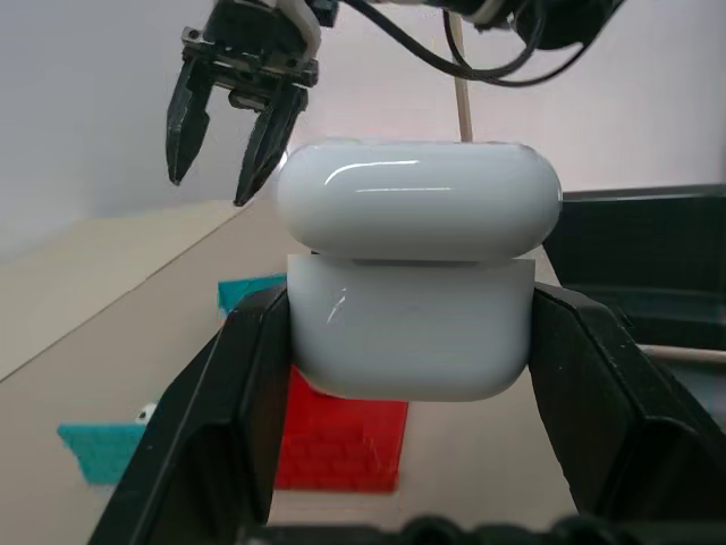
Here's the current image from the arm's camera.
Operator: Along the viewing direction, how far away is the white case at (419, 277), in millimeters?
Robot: 84 mm from the camera.
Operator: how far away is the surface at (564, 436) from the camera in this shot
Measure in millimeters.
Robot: Depth: 74 mm.
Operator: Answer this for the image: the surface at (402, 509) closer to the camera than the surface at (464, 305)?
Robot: no
